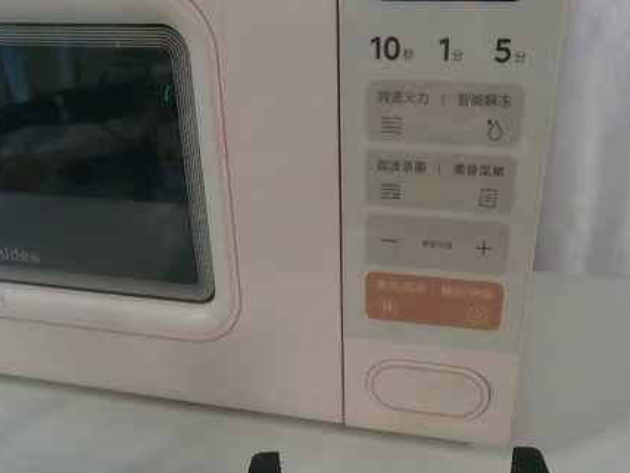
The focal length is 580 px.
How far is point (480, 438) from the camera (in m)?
0.277
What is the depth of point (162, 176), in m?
0.259
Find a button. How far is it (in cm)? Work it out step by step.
Pixel: (433, 389)
Edges: (366, 382), (489, 396)
Size in pixels = √((489 - 366)² + (396 - 382)²) = 124 px
Actual size ≈ 5.7 cm
Depth = focal length × actual size / size in pixels = 580 × 5.7 / 124 = 26.7 cm
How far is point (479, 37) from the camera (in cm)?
20.3
